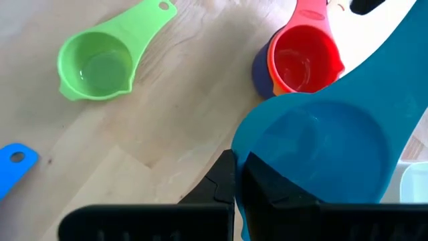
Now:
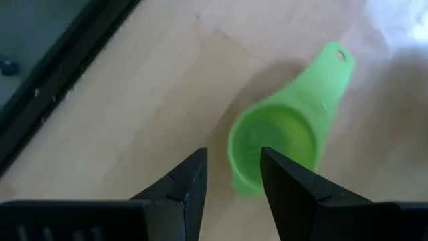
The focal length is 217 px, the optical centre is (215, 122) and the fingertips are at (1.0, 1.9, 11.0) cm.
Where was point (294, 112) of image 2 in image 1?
[116, 40]
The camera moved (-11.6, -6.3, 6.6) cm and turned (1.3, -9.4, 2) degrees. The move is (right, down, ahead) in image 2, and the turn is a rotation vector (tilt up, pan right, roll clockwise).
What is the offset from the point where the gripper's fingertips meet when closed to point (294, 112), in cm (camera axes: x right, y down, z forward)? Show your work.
Same point in image 1: (116, 40)
Lens distortion: small
Without the rotation = (116, 40) rotated by (-1.3, 9.4, -2) degrees = (154, 53)
Disparity in x = 154 − 294 = -140 px
Pixels from centre = 154 − 215 = -61 px
Depth = (focal length × move right − pixels from centre × move ahead) ÷ disparity = (217 × (-11.6) − (-61) × 6.6) ÷ (-140) = (-2517.2 − (-402.6)) ÷ (-140) = -2114.6 ÷ (-140) = 15.1 cm
Right of the camera = (x − centre x) × depth ÷ focal length = (294 − 215) × 15.1 ÷ 217 = 5.5 cm
Down from the camera = (y − centre y) × depth ÷ focal length = (112 − 122) × 15.1 ÷ 217 = -0.7 cm
Offset = (right, down, depth) − fingertips = (5.5, -0.7, 15.1) − (1.0, 1.9, 11.0) = (4.5, -2.6, 4.1) cm
Would the fingertips close on that exact spot? no
